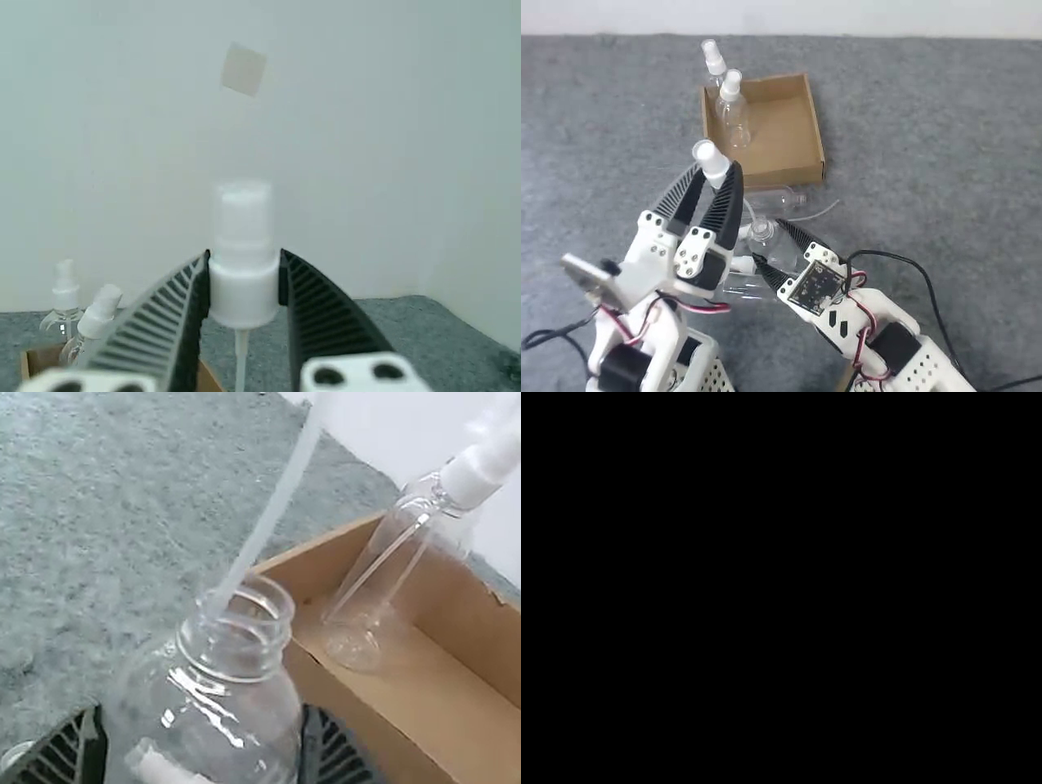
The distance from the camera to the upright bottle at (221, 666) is 4.6 in.
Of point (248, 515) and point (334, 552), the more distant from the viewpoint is point (248, 515).
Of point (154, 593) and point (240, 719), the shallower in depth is point (240, 719).
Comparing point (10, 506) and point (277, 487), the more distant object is point (277, 487).
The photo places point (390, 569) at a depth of 12.0 in.
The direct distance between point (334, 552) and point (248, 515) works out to 3.5 in.
